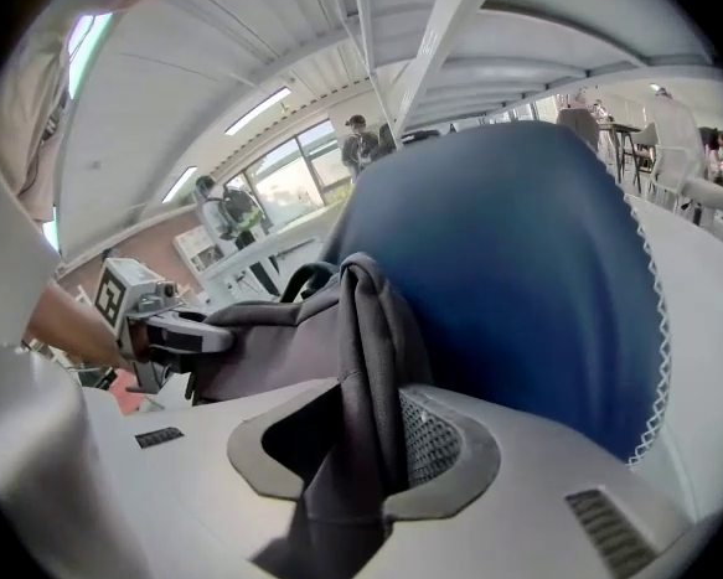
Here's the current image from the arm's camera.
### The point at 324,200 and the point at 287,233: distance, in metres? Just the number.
4.339

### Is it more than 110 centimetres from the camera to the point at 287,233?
No

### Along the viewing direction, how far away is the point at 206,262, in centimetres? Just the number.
440.8

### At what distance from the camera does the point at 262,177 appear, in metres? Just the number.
4.243

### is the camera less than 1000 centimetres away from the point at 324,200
Yes

